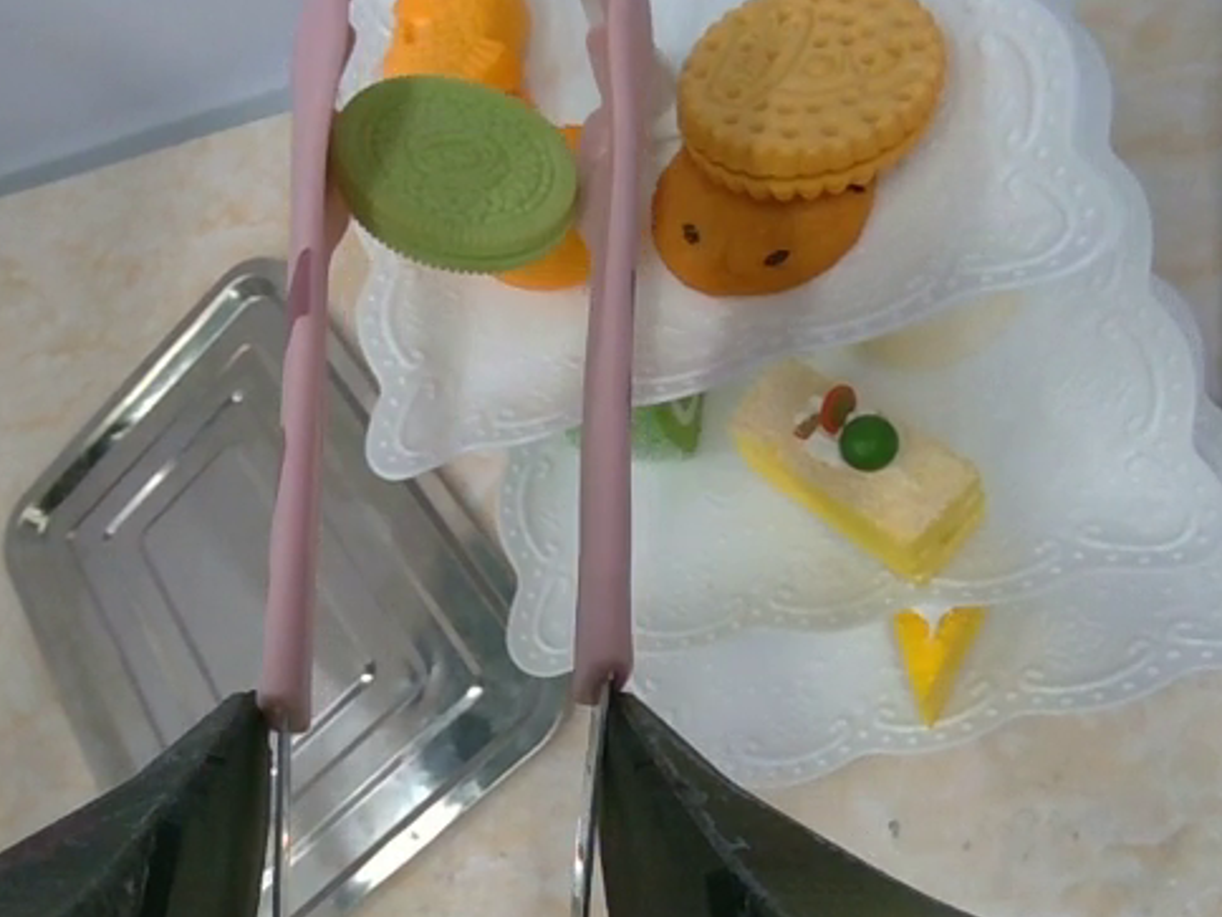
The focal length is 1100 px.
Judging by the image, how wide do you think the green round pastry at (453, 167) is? About 3.5 cm
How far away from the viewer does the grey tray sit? About 64.9 cm
